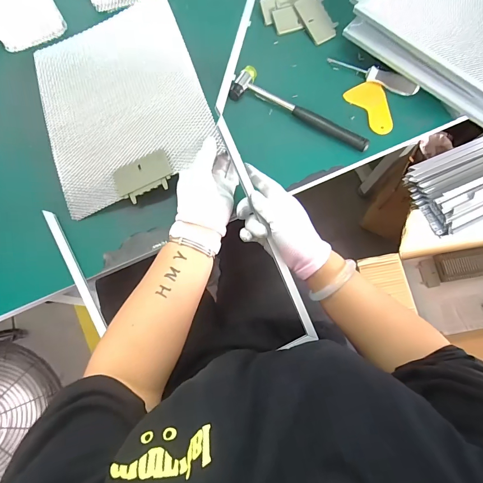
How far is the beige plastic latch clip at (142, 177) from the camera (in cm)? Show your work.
Opposite edges: (116, 191), (170, 166)
Real span across the view: about 8.7 cm
Span in pixels = sqrt((170 - 116)^2 + (191 - 166)^2) = 60 px
Focal length: about 320 px
Depth = focal length * real span / span in pixels = 320 * 8.7 / 60 = 46.4 cm
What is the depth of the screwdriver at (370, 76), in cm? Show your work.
Opposite edges: (329, 57), (414, 94)
Real span across the view: about 16.2 cm
Span in pixels = sqrt((414 - 329)^2 + (94 - 57)^2) = 93 px
Depth = focal length * real span / span in pixels = 320 * 16.2 / 93 = 55.7 cm
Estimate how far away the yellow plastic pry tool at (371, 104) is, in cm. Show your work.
Opposite edges: (353, 87), (392, 130)
Real span across the view: about 9.9 cm
Span in pixels = sqrt((392 - 353)^2 + (130 - 87)^2) = 58 px
Depth = focal length * real span / span in pixels = 320 * 9.9 / 58 = 54.6 cm
